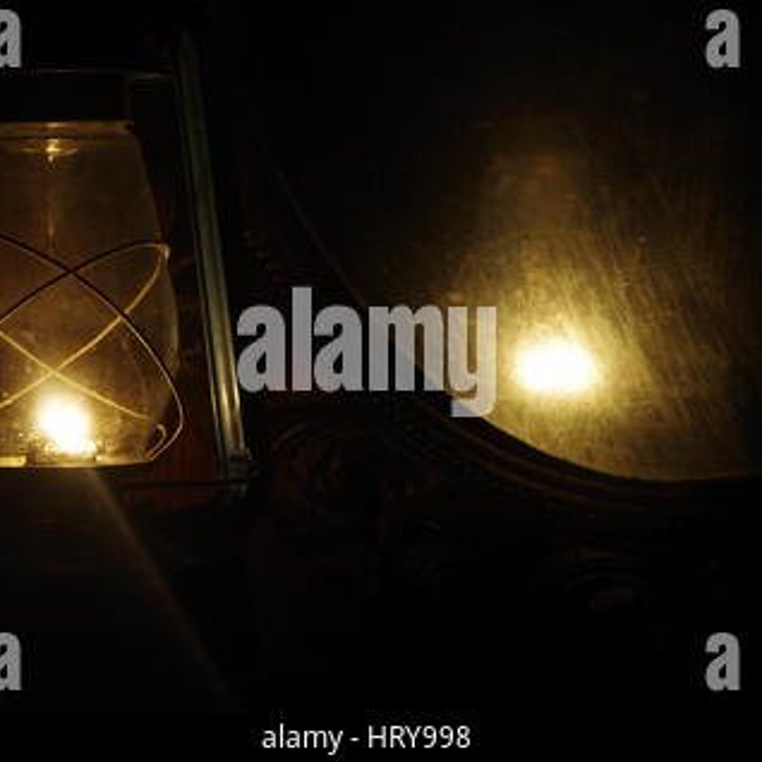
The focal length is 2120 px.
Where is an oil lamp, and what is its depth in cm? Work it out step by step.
Position in the image: (56, 283)
Endpoints: (41, 73), (70, 466)
Size in the image = √((70 − 41)² + (466 − 73)²) = 394 px
Actual size ≈ 15.5 cm
Distance from the camera = focal length × actual size / size in the image = 2120 × 15.5 / 394 = 83.4 cm
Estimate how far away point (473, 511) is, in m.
0.89
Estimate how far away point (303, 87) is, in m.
0.89
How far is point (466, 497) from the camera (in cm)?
88.8
